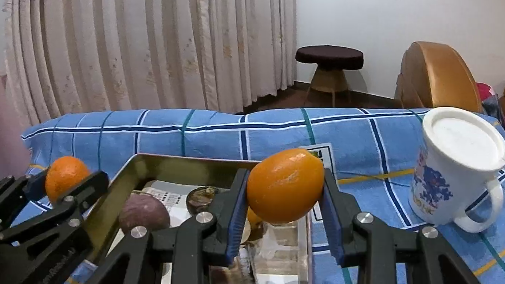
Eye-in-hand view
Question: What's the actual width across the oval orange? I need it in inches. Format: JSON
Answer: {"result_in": 1.4}

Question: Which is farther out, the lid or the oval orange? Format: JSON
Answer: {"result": "lid"}

